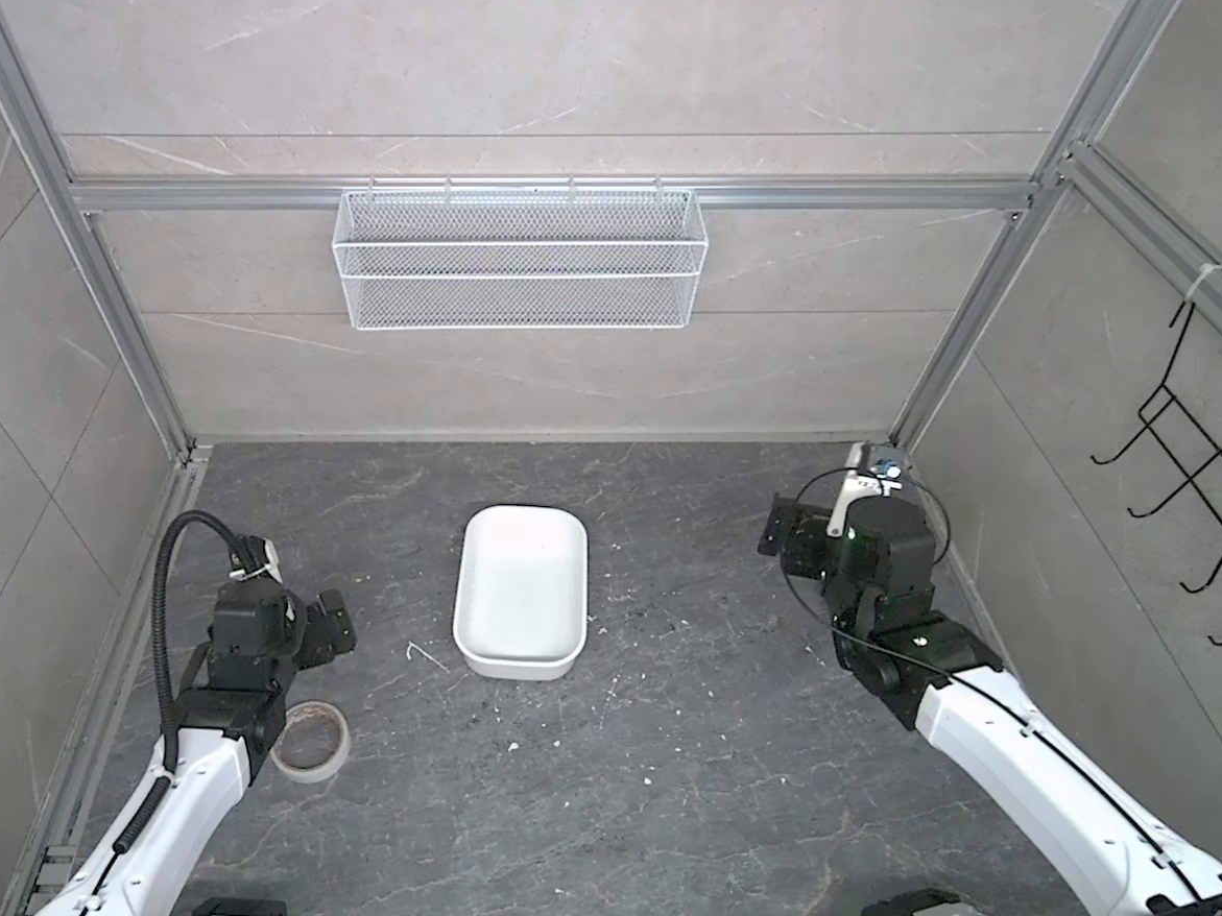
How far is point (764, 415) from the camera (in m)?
1.245
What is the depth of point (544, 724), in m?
0.927
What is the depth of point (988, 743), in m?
0.513
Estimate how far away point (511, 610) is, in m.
1.007
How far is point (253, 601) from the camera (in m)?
0.635
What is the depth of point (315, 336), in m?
1.105
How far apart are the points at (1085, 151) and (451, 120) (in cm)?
72.9
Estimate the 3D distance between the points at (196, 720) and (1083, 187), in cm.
106.4
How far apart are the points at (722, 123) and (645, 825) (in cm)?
80.6
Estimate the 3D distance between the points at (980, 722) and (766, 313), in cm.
70.5
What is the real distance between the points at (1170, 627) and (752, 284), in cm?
61.9
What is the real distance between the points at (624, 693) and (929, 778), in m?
0.359
